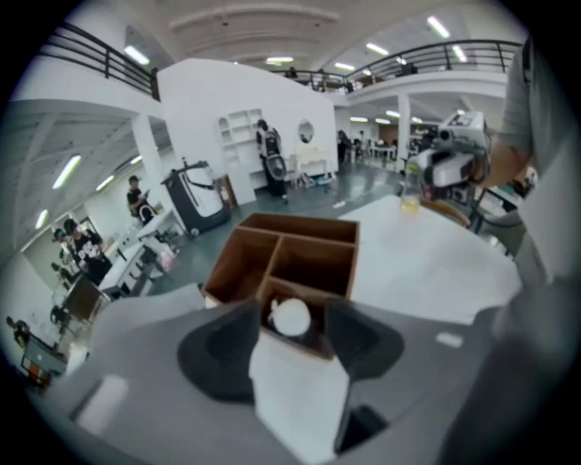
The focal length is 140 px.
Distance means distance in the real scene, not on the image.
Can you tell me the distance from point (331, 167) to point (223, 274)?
157.60 inches

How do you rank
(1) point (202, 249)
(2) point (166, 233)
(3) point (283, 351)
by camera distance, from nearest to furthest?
(3) point (283, 351), (1) point (202, 249), (2) point (166, 233)

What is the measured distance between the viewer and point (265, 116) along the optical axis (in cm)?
238.1

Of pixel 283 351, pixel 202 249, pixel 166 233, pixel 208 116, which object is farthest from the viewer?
pixel 166 233

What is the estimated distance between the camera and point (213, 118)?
6.792 feet

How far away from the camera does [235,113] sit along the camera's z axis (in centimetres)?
215.2

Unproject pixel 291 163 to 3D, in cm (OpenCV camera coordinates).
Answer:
(2.2, -168.4, 303.0)

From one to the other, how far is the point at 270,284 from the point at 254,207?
2.525m

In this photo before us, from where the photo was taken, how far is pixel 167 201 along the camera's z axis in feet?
6.299

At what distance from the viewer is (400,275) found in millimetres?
216

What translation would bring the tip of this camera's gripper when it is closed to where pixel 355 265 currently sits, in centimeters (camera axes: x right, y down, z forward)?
(6.1, -1.9, 2.6)

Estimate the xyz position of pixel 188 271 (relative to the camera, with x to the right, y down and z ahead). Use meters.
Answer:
(-1.237, 0.452, 1.394)

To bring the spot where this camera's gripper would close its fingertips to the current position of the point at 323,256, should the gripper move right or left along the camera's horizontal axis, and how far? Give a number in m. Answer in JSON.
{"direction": "right", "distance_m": 0.035}

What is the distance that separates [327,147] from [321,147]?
0.172m

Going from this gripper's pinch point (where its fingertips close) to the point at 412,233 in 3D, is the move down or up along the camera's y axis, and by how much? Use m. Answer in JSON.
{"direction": "up", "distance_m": 0.053}

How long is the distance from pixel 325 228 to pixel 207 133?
337.0cm

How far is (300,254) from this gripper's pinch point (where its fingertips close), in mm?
84

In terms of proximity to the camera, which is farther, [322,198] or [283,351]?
[322,198]

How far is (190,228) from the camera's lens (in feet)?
6.297

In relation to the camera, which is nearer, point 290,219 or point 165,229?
point 290,219

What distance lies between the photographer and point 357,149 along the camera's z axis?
5770mm

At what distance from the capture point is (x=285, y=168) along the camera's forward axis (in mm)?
2260

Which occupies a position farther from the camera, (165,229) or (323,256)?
(165,229)

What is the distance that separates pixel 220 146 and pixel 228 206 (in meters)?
1.340

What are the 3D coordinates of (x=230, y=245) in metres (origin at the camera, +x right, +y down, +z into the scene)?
(-0.104, 0.020, 0.222)

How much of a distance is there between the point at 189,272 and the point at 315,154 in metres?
3.368

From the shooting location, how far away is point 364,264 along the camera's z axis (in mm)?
255
